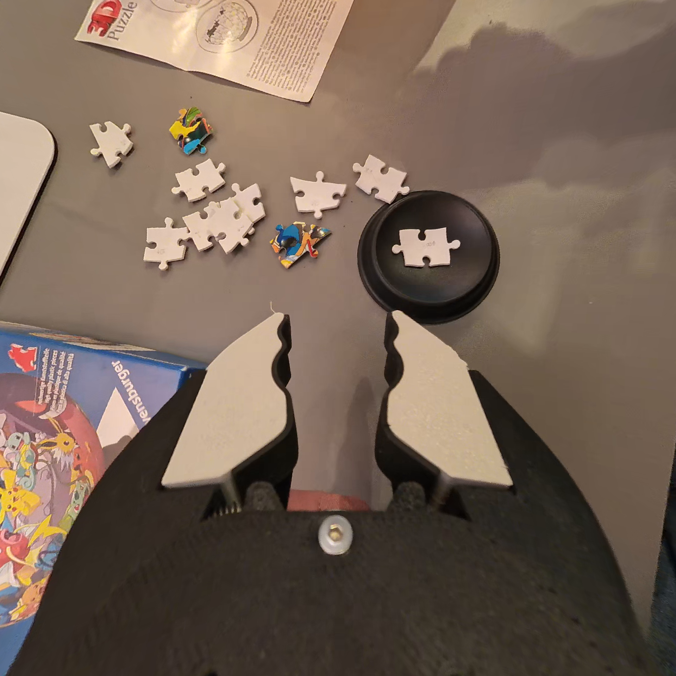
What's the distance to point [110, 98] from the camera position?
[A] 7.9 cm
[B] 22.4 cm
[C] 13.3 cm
B
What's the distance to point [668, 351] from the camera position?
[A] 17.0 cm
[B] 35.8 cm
A
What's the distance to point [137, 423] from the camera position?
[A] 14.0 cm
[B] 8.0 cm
A
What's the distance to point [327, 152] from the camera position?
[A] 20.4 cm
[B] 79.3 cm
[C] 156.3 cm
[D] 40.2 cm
A
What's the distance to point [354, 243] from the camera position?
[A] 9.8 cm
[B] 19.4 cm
B
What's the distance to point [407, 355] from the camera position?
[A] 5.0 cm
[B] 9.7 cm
B
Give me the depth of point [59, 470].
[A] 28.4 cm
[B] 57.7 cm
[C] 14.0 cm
C
